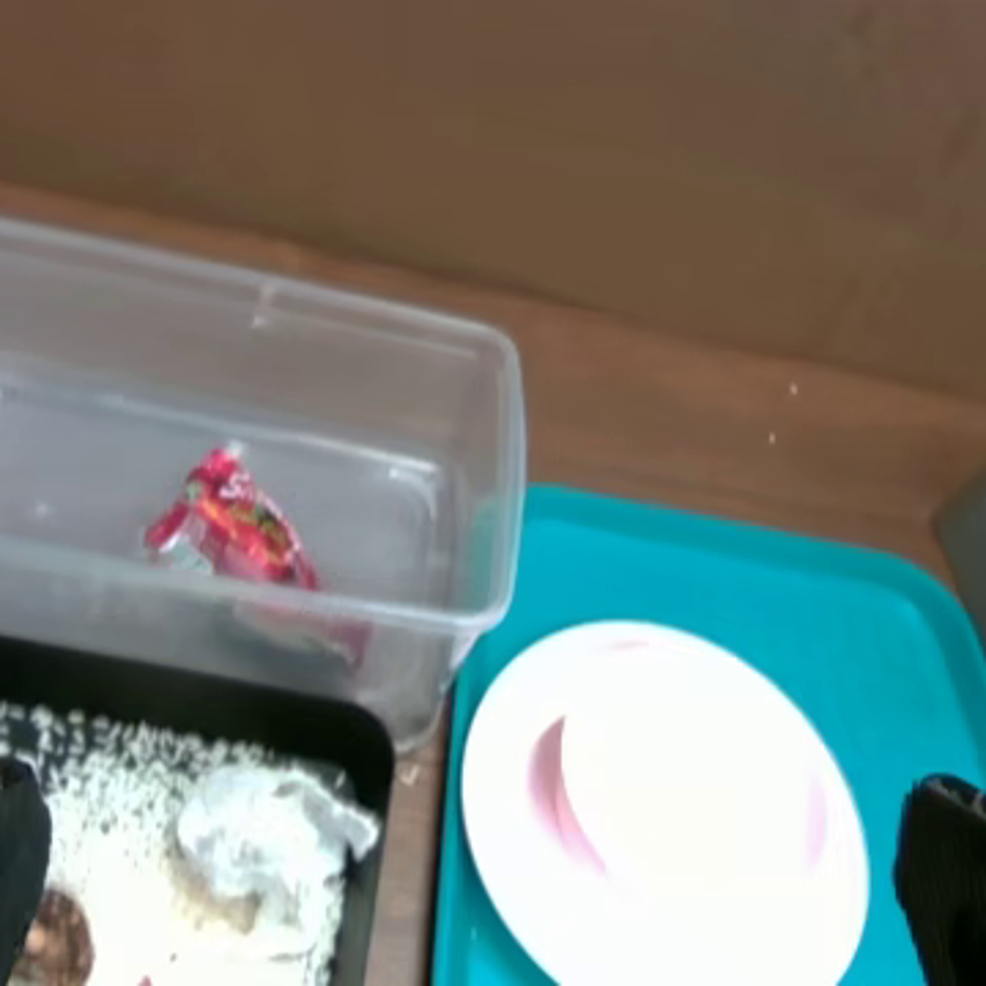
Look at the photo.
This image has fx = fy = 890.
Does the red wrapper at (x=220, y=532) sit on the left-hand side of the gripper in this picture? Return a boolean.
True
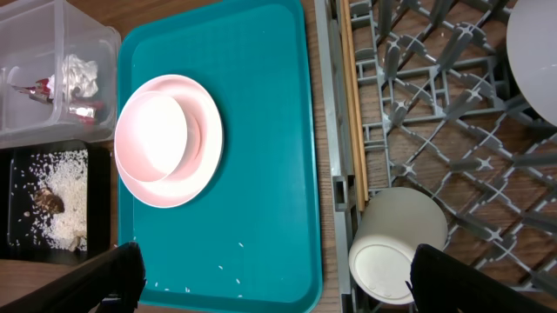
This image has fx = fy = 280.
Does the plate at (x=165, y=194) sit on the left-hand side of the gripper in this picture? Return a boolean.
True
